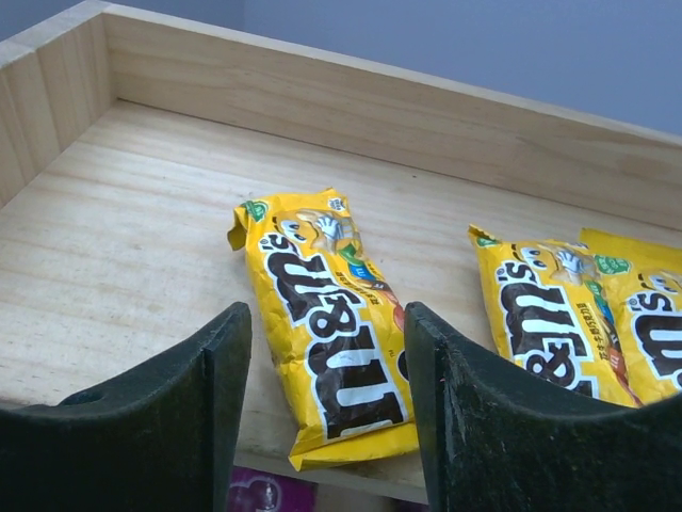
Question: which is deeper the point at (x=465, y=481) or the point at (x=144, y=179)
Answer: The point at (x=144, y=179)

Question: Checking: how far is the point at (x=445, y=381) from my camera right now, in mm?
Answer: 95 mm

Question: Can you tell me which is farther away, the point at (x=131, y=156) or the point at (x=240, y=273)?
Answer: The point at (x=131, y=156)

